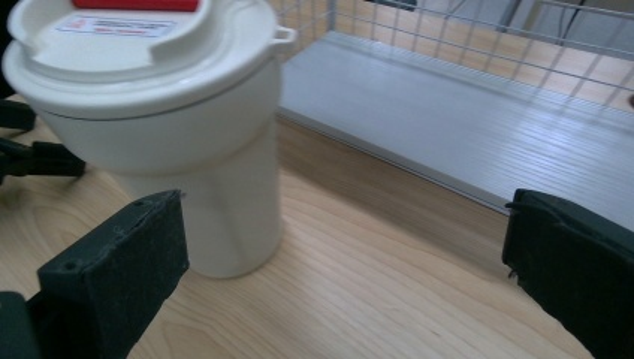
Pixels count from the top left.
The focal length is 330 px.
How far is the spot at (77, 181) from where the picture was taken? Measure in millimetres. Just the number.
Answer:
261
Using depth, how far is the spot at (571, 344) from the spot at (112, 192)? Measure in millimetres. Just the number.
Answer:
317
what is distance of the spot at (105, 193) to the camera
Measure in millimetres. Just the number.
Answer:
253
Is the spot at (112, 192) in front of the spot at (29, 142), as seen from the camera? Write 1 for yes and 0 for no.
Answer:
1
